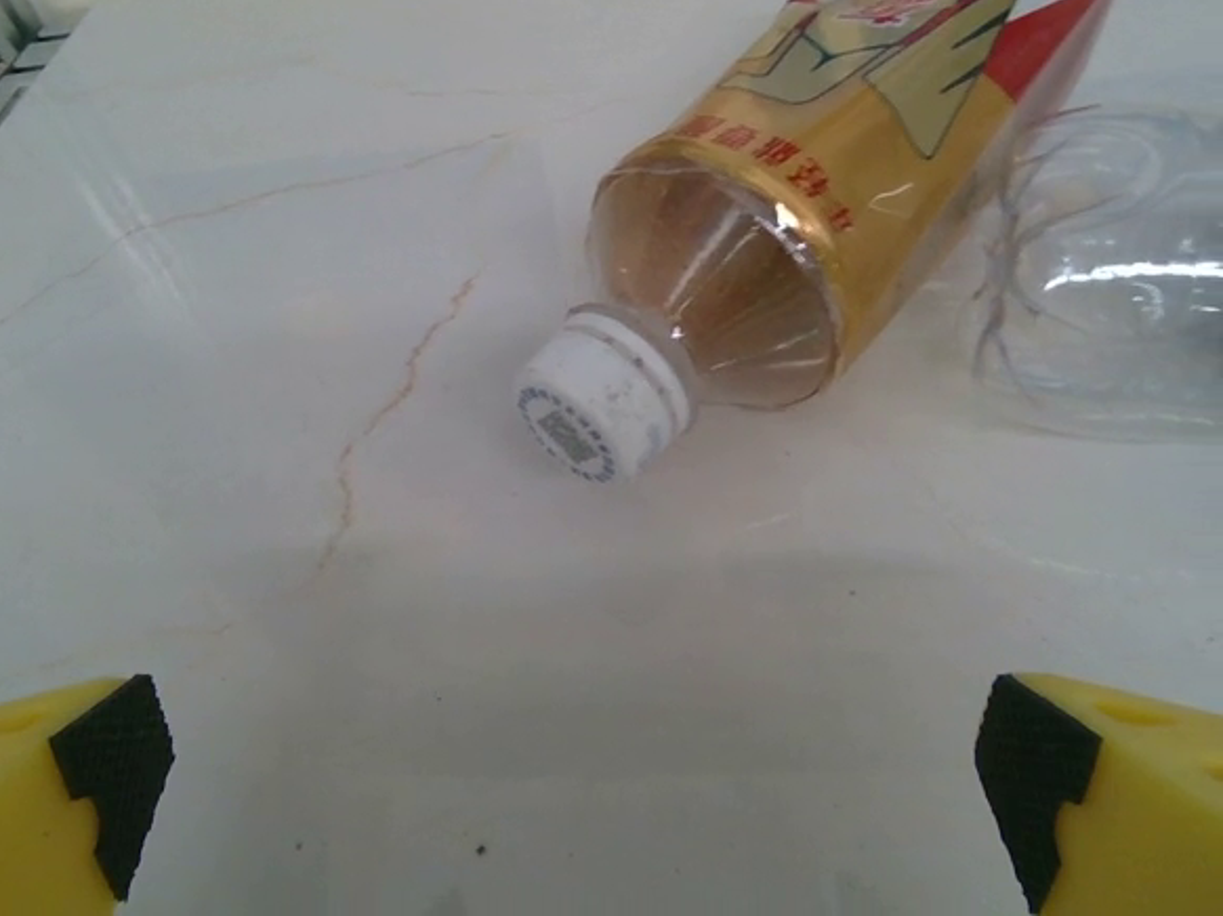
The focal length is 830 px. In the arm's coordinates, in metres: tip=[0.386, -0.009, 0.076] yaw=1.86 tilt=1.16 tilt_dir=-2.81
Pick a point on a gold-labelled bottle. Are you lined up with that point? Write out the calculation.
Gold-labelled bottle: at (866, 150)
Where the gripper would land if lowered vertically: (608, 848)
Error right in the picture ≈ 0.058 m
Error up in the picture ≈ 0.100 m
Picture right, in the arm's axes = (cos(yaw), sin(yaw)) = (cos(1.86), sin(1.86)) = (-0.285, 0.958)
Picture up, in the arm's axes = (-sin(yaw), cos(yaw)) = (-0.958, -0.285)
Move = error right * picture right + error up * picture up = 0.058 * (-0.285, 0.958) + 0.100 * (-0.958, -0.285) = (-0.112, 0.027) m
New position = tip + move = (0.386, -0.009) + (-0.112, 0.027) = (0.274, 0.018) m
Distance to move = sqrt((-0.112)^2 + 0.027^2) = 0.115 m
Lined up (within 0.02 m)? 0.115 >= 0.02, so no
